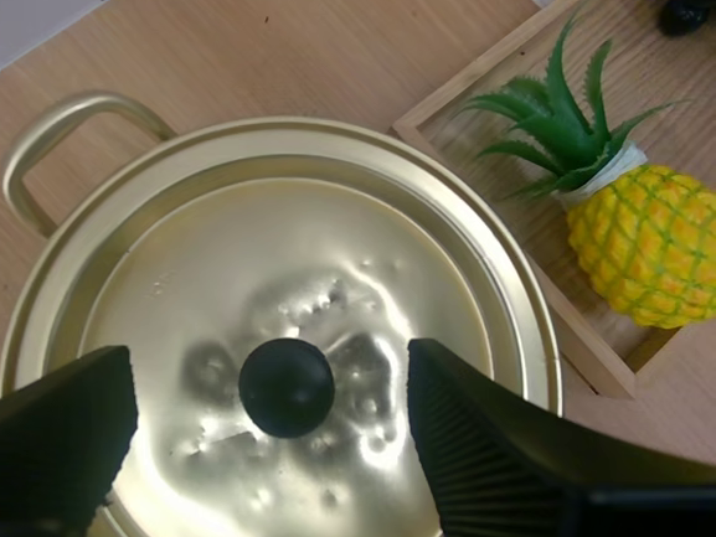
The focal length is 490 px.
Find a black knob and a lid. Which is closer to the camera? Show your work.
Black knob: pixel (284, 387), depth ≈ 11.9 cm
Lid: pixel (295, 273), depth ≈ 15.2 cm
Comparison: 11.9 < 15.2
Closer: black knob
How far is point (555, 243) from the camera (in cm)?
23.2
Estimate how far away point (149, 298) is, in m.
0.15
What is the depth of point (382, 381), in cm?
14.8
